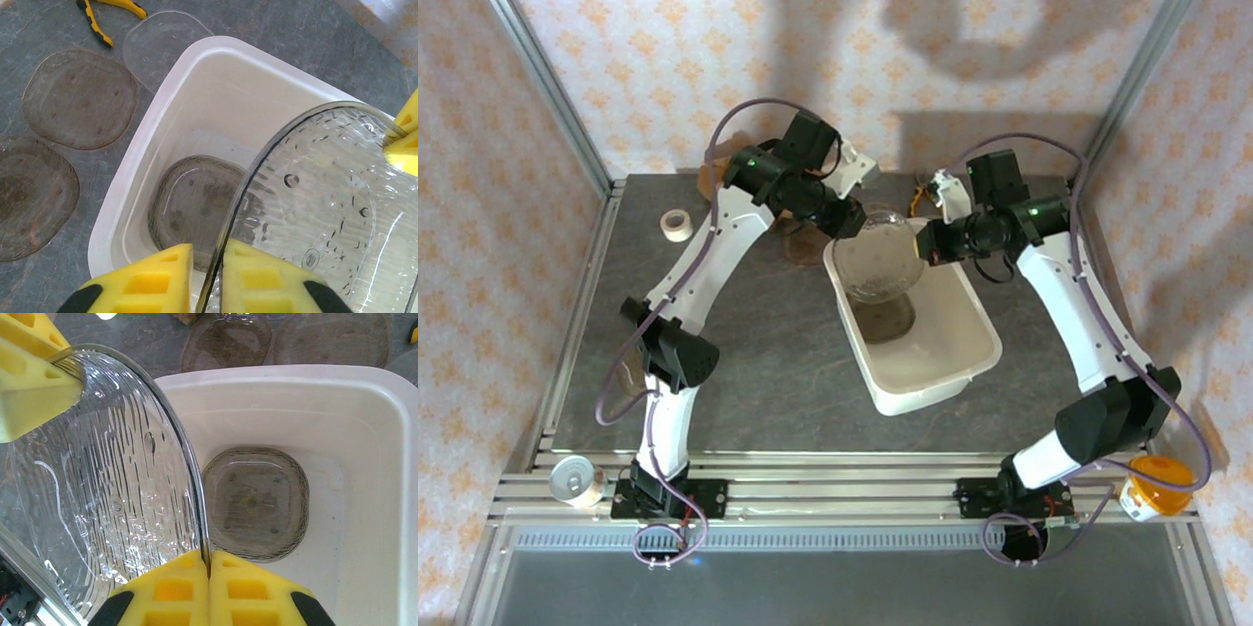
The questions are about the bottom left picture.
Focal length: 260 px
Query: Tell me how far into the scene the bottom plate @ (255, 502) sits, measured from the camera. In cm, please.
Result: 34.5 centimetres.
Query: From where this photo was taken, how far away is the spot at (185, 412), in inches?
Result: 10.2 inches.
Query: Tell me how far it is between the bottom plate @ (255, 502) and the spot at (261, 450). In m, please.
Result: 0.071 metres.
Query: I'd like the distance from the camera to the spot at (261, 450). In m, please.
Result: 0.336 metres.
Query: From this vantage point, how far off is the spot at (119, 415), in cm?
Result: 12.7 centimetres.
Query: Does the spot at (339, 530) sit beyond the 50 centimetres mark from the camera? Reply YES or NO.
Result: NO.
